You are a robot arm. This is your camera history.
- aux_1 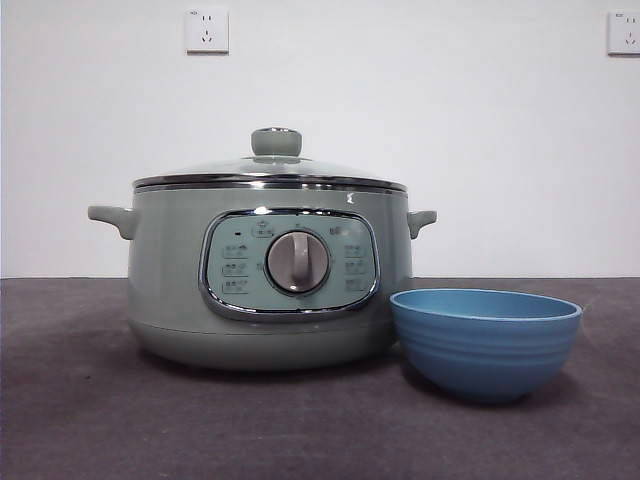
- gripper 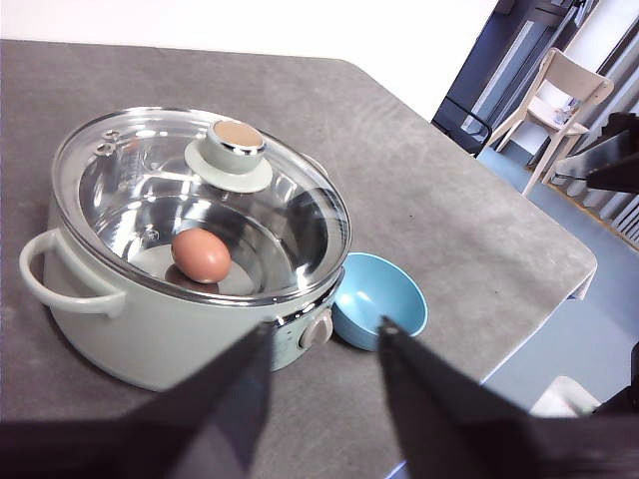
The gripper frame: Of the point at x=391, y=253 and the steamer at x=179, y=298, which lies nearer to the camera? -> The steamer at x=179, y=298.
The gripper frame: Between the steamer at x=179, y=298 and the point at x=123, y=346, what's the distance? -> ~68 mm.
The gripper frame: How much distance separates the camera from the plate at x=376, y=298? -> ~527 mm.
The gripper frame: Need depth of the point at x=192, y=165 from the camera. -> ~343 mm.
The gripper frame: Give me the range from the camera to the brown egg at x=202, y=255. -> ~389 mm.
